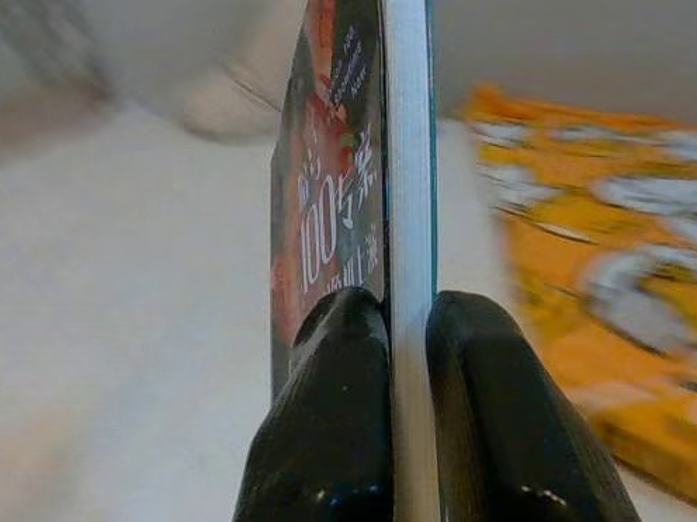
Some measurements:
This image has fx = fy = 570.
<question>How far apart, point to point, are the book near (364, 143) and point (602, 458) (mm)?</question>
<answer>72 mm or so.</answer>
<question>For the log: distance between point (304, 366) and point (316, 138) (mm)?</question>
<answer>Straight line: 102 mm.</answer>
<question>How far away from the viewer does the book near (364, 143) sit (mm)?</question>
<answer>It's 113 mm away.</answer>
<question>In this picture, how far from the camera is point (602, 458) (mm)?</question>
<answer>Estimated at 64 mm.</answer>
